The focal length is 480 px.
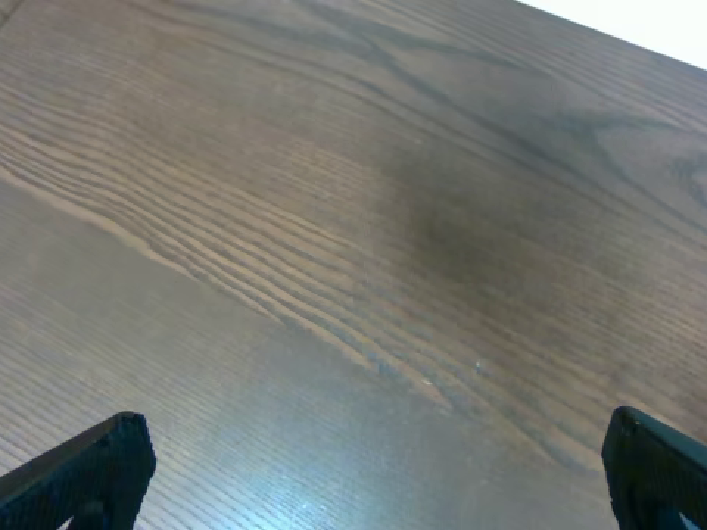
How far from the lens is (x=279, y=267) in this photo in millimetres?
375

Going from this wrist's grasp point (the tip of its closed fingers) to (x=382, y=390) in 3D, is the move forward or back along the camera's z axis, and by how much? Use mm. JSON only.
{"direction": "forward", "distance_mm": 248}

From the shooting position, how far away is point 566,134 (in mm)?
397

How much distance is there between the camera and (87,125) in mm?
422

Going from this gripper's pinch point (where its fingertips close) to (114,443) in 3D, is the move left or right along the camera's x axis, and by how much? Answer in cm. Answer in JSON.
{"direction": "left", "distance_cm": 4.3}

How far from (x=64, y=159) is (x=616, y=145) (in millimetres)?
468

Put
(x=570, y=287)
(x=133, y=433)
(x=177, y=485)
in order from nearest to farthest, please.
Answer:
(x=133, y=433) → (x=177, y=485) → (x=570, y=287)

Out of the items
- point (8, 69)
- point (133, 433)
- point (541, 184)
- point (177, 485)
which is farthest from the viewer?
point (8, 69)

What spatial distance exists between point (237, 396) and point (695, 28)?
0.457 m

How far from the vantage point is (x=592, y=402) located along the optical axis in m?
0.333

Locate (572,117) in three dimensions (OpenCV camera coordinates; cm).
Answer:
(18.6, -12.6, 40.1)

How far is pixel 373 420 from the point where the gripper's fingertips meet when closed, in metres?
0.255

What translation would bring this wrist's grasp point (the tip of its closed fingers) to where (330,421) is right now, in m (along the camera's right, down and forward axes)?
(-0.018, 0.078, 0.244)

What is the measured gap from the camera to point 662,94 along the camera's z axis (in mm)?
403

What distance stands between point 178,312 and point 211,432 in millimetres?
92

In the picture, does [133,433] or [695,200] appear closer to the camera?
[133,433]

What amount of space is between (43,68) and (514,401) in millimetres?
499

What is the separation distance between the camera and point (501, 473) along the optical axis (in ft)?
1.061

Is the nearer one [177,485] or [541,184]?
[177,485]

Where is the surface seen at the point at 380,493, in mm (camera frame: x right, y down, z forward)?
(19, 156, 324)

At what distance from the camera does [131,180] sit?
40.4 centimetres

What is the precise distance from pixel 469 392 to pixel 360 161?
0.202m

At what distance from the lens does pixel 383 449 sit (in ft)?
1.090

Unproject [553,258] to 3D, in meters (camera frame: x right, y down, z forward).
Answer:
(0.154, -0.005, 0.365)

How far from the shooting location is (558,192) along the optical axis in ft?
1.251

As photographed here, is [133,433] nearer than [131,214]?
Yes

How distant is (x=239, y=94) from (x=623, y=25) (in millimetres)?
340
